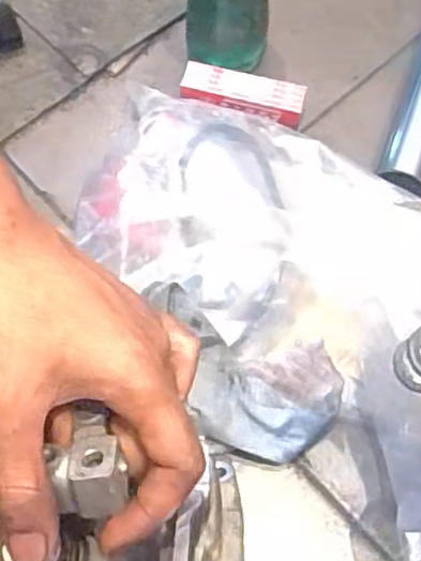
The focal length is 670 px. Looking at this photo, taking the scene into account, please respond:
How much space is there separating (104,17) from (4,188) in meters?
0.348

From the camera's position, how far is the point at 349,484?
16.18 inches

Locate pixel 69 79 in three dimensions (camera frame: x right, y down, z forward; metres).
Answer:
(-0.111, -0.157, 0.521)

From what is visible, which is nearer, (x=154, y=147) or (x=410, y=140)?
(x=154, y=147)

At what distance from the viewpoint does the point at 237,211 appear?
1.330 feet

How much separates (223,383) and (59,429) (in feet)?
0.491

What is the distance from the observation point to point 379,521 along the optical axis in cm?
40.4

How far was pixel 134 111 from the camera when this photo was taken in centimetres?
49.1

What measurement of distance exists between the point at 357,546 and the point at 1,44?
43.9cm

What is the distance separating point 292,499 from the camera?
0.408 metres

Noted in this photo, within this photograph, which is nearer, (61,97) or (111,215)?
(111,215)

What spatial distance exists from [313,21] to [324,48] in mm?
32

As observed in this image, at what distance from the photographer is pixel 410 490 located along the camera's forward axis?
1.232ft

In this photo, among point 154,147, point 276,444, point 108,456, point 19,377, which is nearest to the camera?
point 19,377

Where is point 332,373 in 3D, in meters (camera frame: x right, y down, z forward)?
(0.076, 0.057, 0.420)

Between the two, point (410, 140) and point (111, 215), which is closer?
point (111, 215)

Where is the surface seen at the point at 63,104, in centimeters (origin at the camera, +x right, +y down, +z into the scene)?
(-11.3, -13.6, 51.5)

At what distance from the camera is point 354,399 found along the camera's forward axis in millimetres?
418

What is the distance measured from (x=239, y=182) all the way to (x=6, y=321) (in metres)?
0.219

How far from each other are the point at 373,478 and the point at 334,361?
0.073 metres

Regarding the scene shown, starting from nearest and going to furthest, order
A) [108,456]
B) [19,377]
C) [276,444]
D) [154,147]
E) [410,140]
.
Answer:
[19,377] → [108,456] → [276,444] → [154,147] → [410,140]

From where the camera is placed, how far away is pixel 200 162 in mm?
429

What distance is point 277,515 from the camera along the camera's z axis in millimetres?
404
